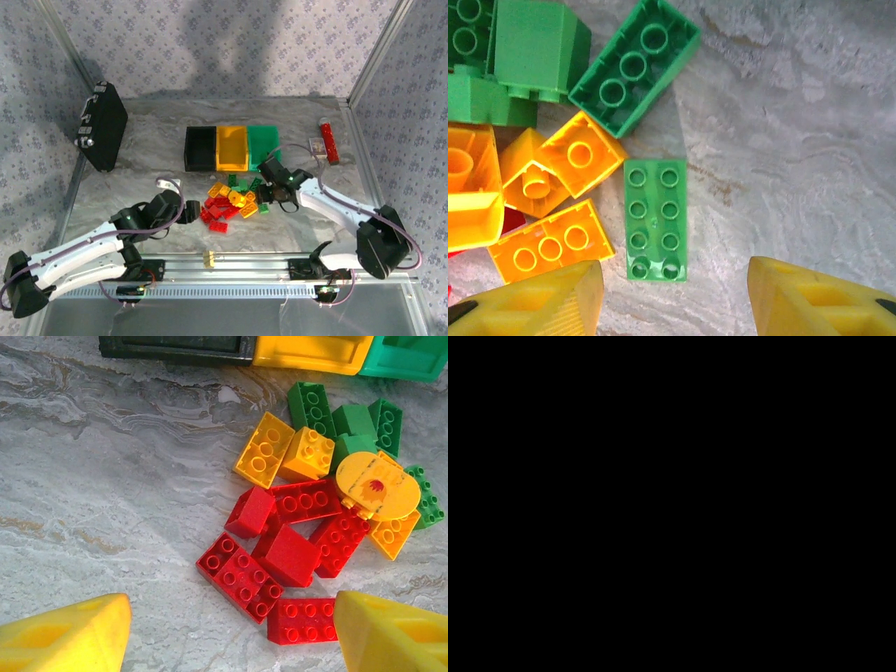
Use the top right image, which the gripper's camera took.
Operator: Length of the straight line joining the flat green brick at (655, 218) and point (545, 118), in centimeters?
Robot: 8.8 centimeters
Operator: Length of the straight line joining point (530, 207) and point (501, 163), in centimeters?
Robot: 2.8 centimeters
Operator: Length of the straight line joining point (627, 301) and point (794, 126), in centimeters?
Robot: 14.1 centimeters
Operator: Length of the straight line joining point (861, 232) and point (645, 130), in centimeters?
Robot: 13.2 centimeters
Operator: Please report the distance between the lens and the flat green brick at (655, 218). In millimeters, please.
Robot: 137 millimeters
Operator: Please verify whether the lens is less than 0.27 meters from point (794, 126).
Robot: yes
